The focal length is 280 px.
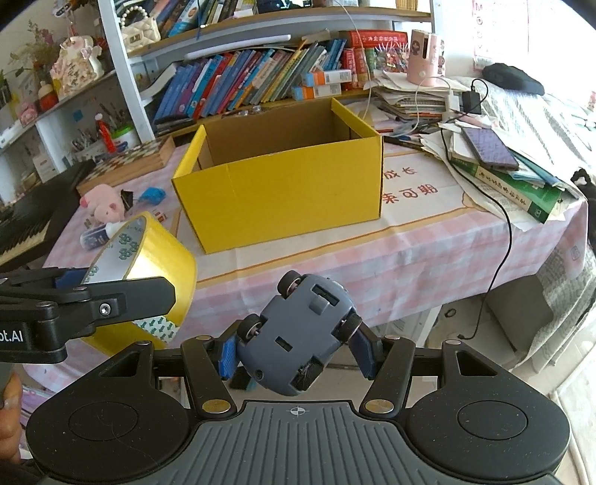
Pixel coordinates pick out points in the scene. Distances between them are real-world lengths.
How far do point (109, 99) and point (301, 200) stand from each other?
994 mm

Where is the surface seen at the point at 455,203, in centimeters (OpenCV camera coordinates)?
(23.3, -8.1, 36.4)

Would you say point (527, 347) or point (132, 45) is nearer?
point (132, 45)

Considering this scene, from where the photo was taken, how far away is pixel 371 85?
0.642 m

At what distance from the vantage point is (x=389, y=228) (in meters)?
0.343

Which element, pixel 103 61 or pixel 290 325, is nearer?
pixel 290 325

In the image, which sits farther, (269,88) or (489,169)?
(269,88)

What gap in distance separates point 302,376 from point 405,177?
0.406 meters

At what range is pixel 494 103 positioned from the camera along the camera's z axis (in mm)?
789

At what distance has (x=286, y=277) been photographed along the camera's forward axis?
123mm

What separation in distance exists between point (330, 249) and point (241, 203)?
0.117 meters

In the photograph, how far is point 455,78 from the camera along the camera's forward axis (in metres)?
0.906

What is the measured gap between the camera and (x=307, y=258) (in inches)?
12.81

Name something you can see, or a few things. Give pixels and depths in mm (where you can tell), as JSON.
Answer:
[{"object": "yellow box", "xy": [283, 190], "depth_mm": 305}, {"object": "blue clip", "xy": [152, 194], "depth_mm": 465}, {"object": "black cable", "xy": [509, 227]}, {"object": "pink plush pig", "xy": [104, 203], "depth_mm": 418}, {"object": "phone", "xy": [488, 149], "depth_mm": 372}, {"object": "grey-blue toy car", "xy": [298, 332], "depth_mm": 111}]

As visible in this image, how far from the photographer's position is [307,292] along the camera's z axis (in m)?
0.117

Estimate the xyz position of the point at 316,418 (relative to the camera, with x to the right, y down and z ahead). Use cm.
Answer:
(0.4, 3.4, 5.2)

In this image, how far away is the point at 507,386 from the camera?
52 mm

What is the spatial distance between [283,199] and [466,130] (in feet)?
1.339
